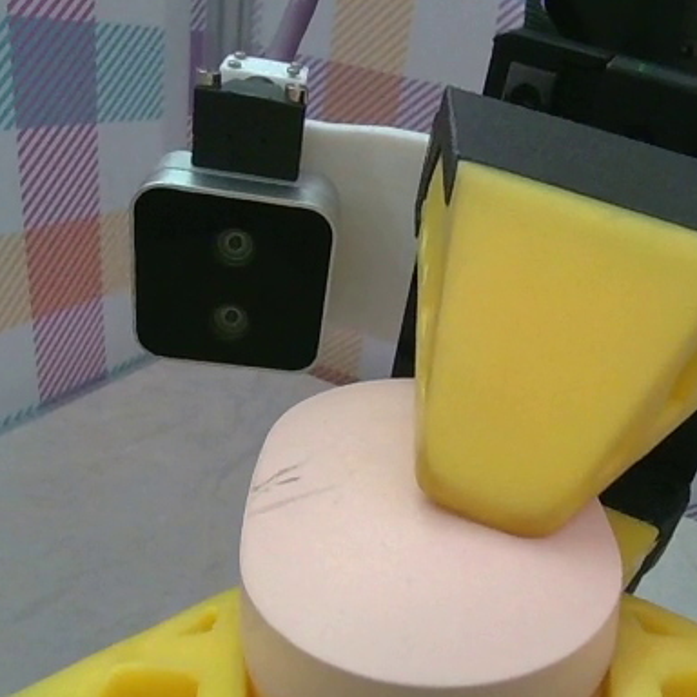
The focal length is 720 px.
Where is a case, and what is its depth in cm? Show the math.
Location: (427, 558)
Endpoints: (242, 590), (621, 590)
Apparent span = 621 - 242 = 379 px
Physical span ~ 3.4 cm
Distance = focal length * physical span / apparent span = 720 * 3.4 / 379 = 6.5 cm
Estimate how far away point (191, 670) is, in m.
0.068
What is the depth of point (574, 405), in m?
0.069
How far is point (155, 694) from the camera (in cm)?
6.8
